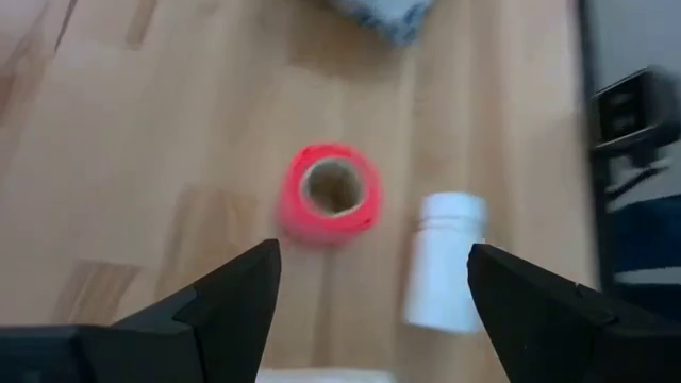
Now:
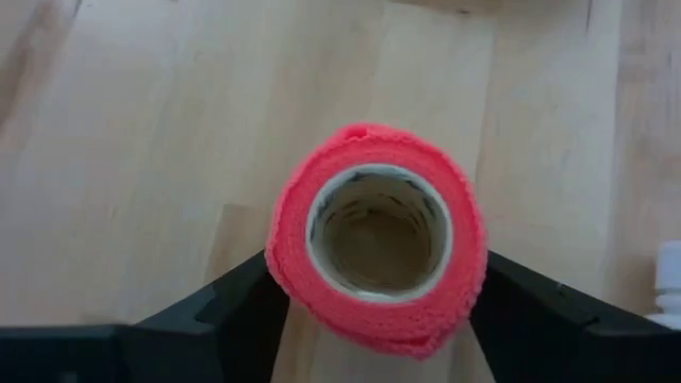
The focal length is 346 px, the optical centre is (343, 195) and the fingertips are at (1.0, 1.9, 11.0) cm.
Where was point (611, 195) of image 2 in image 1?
[403, 176]
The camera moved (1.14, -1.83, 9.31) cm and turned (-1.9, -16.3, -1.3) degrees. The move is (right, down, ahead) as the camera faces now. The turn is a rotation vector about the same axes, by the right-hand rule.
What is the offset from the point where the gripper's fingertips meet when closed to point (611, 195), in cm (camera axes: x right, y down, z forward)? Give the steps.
In image 1: (403, 176)
Lens distortion: small
Corrected for the turn = (403, 176) rotated by (1.9, 16.3, 1.3) degrees = (514, 165)
Disparity in x = 514 - 611 = -97 px
Pixels from centre = 514 - 343 = 171 px
Depth = (focal length * move right - pixels from centre * move ahead) / disparity = (346 * 1.14 - 171 * 9.31) / (-97) = (394.44 - 1592.01) / (-97) = -1197.57 / (-97) = 12.3 cm
Right of the camera = (x - centre x) * depth / focal length = (611 - 343) * 12.3 / 346 = 9.5 cm
Down from the camera = (y - centre y) * depth / focal length = (195 - 195) * 12.3 / 346 = 0.0 cm
From the fingertips = (right, down, depth) - fingertips = (9.5, 0.0, 12.3) - (1.0, 1.9, 11.0) = (8.5, -1.9, 1.3) cm
Is that point where the fingertips would close? no
